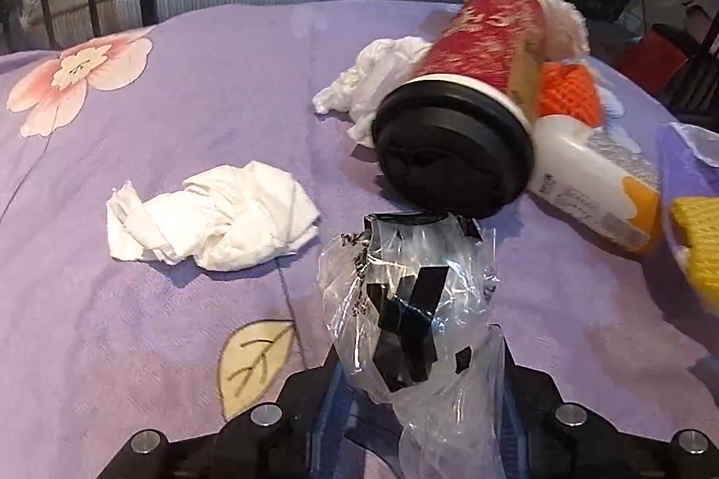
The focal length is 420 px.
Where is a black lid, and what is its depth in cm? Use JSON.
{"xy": [452, 149], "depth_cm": 19.4}
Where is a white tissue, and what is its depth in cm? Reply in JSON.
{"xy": [234, 216], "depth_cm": 19.7}
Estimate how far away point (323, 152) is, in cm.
25.3
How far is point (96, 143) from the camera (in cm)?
22.1
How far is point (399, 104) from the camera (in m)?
0.198
